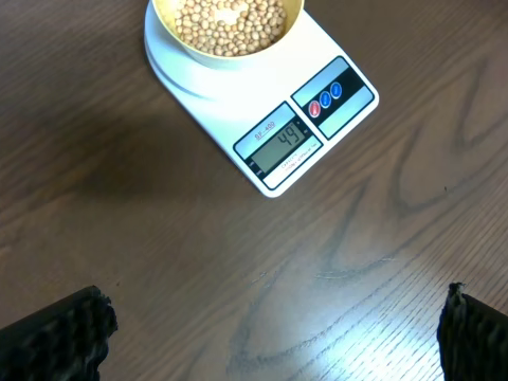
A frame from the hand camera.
### Looking through the gripper camera, what's the vertical distance between the gripper's aim line and the bowl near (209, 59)?
Up: 46 millimeters

### Robot, how far forward along the approach axis is the scale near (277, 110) from your fingertips?
251 millimeters

### How far apart sideways are the gripper tips and the bowl, and in what direction?
Left: 55 millimeters

### What's the approach-axis offset to the bowl from the fingertips?
215 millimeters

